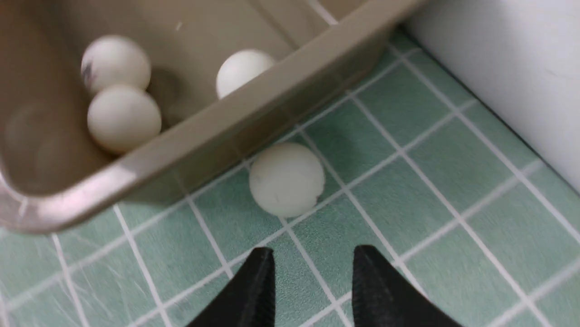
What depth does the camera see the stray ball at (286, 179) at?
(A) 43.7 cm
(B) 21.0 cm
(B)
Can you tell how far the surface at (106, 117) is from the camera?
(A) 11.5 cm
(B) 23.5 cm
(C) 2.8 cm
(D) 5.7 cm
(B)
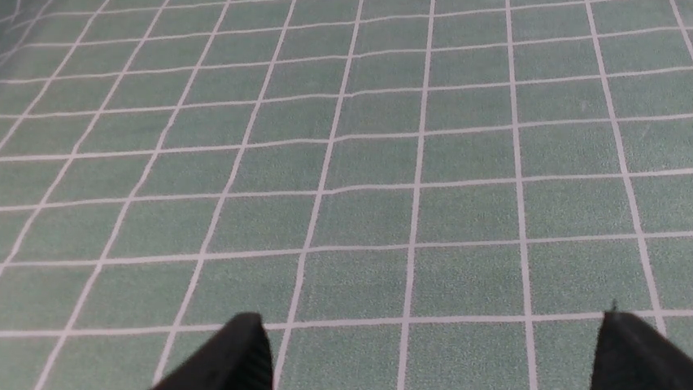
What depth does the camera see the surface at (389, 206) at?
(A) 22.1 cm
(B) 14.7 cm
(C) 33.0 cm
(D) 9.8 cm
(C)
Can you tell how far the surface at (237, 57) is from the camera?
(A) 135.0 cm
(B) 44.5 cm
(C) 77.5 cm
(B)
